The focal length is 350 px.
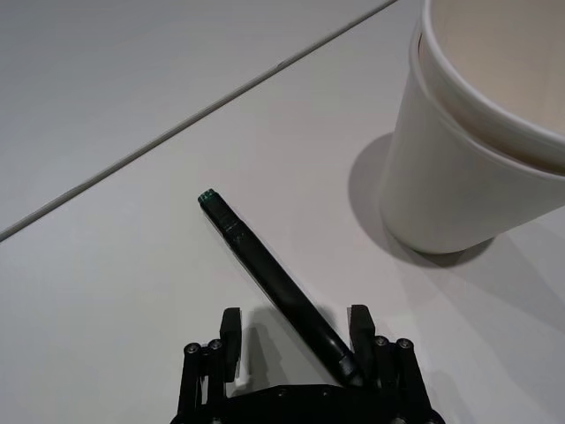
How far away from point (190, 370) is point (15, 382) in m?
0.113

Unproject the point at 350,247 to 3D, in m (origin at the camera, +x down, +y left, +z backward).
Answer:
(0.021, -0.044, -0.223)

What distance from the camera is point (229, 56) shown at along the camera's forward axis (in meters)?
0.293

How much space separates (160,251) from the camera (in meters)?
0.219

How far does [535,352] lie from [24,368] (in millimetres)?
283

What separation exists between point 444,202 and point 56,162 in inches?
9.93

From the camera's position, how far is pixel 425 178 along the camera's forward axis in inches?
5.93

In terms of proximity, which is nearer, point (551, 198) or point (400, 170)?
point (551, 198)

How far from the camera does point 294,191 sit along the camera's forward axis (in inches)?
9.43

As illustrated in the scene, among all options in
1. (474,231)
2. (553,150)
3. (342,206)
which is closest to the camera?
(553,150)

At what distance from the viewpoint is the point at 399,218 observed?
0.658 ft

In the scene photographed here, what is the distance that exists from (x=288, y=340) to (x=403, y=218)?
0.095 meters

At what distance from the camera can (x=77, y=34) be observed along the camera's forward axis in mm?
301

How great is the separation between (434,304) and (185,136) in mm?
204

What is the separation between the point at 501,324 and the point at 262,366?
0.142 meters

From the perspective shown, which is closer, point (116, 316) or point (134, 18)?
point (116, 316)

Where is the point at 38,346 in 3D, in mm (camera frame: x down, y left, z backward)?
(73, 135, -190)

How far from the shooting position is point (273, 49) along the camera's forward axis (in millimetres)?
297

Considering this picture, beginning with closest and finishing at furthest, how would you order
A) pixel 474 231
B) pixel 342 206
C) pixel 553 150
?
pixel 553 150, pixel 474 231, pixel 342 206

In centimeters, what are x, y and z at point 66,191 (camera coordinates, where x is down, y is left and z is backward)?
(-1.6, 14.8, -23.7)

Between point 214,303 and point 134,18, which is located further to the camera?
point 134,18

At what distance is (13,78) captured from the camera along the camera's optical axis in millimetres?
280

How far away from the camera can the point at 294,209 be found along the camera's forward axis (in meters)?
0.234
